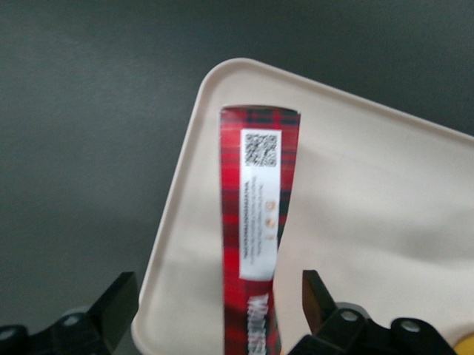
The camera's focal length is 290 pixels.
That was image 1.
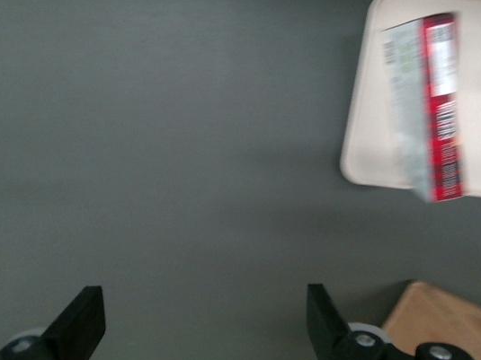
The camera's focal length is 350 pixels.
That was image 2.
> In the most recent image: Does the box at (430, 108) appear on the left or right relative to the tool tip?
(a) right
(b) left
a
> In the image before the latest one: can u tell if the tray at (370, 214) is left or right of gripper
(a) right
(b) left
a
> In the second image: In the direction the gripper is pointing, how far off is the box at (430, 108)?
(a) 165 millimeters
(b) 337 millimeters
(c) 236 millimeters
c
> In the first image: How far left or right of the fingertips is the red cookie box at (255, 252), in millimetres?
Right 20 millimeters.
